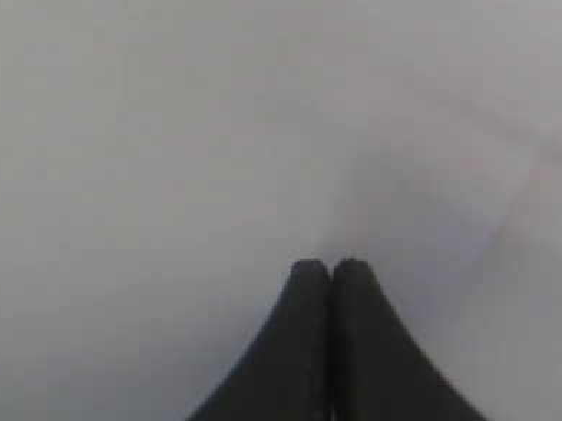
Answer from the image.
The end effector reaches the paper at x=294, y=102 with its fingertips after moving 0.7 centimetres to the left, 2.6 centimetres up and 3.4 centimetres forward.
